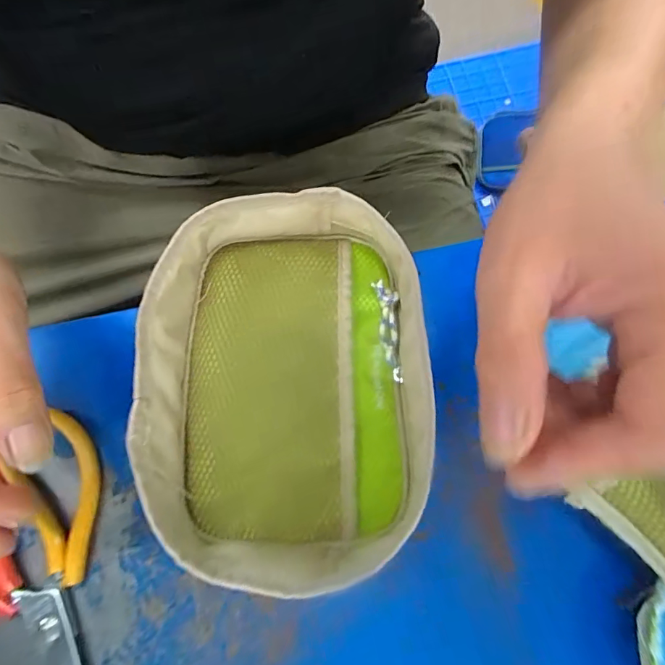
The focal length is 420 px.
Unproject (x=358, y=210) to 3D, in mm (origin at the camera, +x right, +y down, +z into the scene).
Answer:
(16, -74, 254)

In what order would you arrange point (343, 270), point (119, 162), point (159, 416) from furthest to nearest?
point (119, 162), point (343, 270), point (159, 416)

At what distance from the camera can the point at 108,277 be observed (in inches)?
13.98

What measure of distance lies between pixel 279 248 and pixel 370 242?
0.06m

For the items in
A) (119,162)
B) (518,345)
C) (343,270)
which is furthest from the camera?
(119,162)

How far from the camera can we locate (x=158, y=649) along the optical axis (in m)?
0.24

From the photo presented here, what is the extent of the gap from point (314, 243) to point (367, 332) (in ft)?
0.23

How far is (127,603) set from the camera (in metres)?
0.24

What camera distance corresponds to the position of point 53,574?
9.47 inches

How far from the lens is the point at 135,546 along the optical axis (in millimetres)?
250

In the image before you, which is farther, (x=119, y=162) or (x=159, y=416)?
(x=119, y=162)

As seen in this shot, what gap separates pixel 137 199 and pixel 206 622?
32.0 centimetres

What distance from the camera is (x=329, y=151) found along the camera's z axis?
34.4cm

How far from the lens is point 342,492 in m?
0.24

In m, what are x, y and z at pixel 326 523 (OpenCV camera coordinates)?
(-0.003, 0.107, 0.236)

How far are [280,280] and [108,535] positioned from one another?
187 millimetres

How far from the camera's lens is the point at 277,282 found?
27.1cm

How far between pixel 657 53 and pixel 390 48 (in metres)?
0.21

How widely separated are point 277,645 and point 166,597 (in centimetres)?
7.0

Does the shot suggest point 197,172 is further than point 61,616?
Yes

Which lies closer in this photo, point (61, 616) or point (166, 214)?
point (61, 616)

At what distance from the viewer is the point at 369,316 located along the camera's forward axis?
0.27 m

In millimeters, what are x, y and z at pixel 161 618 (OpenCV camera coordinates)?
(-98, 164, 241)
